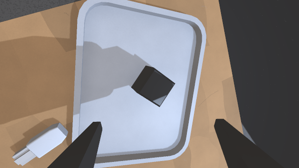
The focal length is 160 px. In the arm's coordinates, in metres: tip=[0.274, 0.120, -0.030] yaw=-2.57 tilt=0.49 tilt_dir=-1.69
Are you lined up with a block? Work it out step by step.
Block: pixel (153, 85)
Spot straight below the gripper: (138, 102)
Error right in the image: about 0.006 m
Error up in the image: about 0.022 m
Image right, in the arm's axes = (cos(yaw), sin(yaw)) = (cos(-2.57), sin(-2.57)) = (-0.841, -0.541)
Image up, in the arm's axes = (-sin(yaw), cos(yaw)) = (0.541, -0.841)
Move = error right * image right + error up * image up = 0.006 * (-0.841, -0.541) + 0.022 * (0.541, -0.841) = (0.007, -0.022) m
New position = tip + move = (0.274, 0.120) + (0.007, -0.022) = (0.281, 0.098) m
Length of the move = sqrt(0.007^2 + (-0.022)^2) = 0.023 m
Lined up (within 0.02 m)? 0.023 >= 0.02, so no
